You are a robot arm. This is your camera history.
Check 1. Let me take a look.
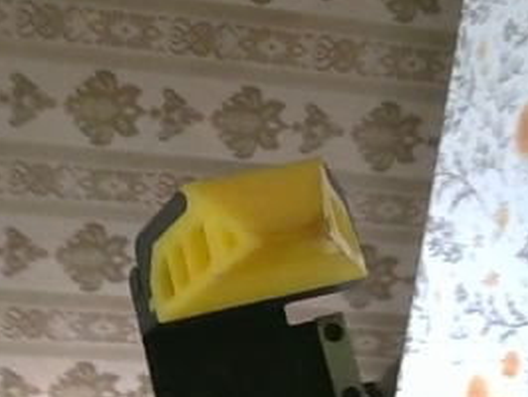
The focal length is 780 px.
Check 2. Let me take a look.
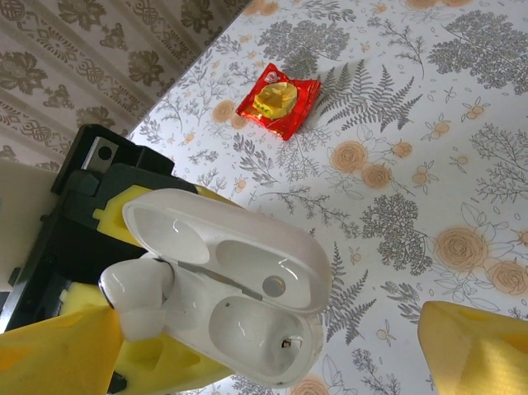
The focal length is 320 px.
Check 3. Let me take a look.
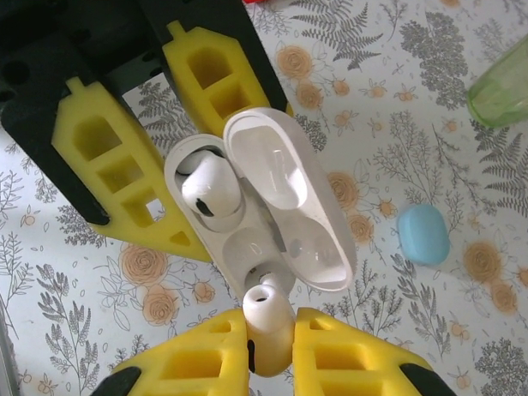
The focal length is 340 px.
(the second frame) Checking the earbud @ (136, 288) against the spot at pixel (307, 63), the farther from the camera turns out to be the spot at pixel (307, 63).
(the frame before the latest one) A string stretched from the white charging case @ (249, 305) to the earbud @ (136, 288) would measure three centimetres.
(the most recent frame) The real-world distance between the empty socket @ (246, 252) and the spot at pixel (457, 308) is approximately thirty-two centimetres.
